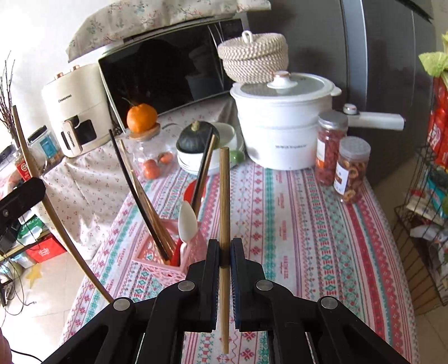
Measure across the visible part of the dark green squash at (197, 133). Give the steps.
Actual span ≈ 8.0 cm
Opposite edges: (196, 153), (199, 120)
Span in pixels = √((199 − 196)² + (153 − 120)²) = 33 px
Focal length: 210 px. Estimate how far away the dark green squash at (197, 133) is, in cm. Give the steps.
Depth = focal length × actual span ÷ span in pixels = 210 × 8.0 ÷ 33 = 50.9 cm
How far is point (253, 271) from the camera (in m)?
0.093
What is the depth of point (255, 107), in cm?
38.3
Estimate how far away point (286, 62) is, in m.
0.420
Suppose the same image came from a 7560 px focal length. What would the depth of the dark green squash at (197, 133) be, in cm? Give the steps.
Depth = focal length × actual span ÷ span in pixels = 7560 × 8.0 ÷ 33 = 1832.7 cm
